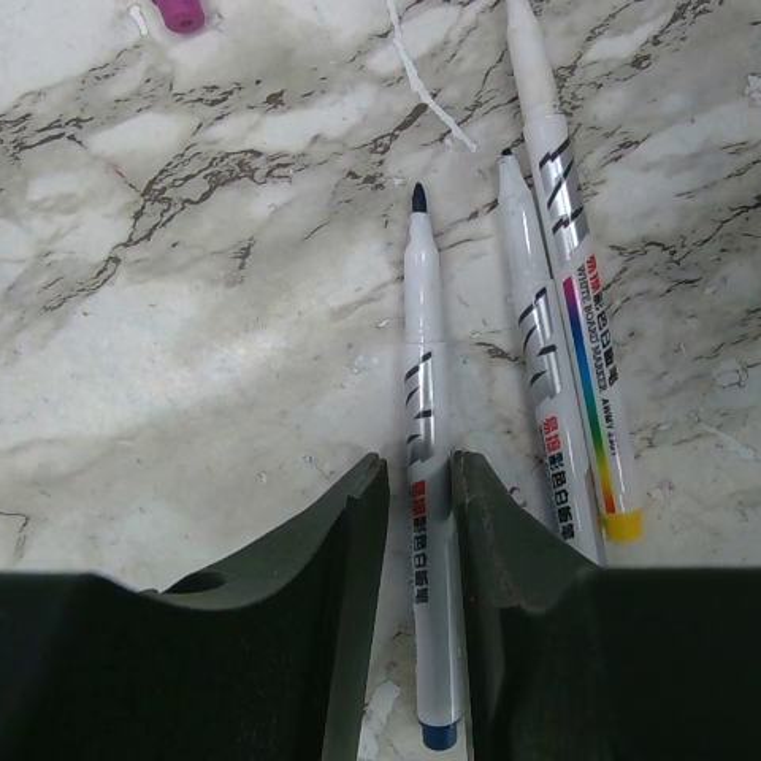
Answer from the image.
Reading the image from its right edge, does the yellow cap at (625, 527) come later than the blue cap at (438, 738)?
No

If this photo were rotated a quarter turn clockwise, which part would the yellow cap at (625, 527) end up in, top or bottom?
Bottom

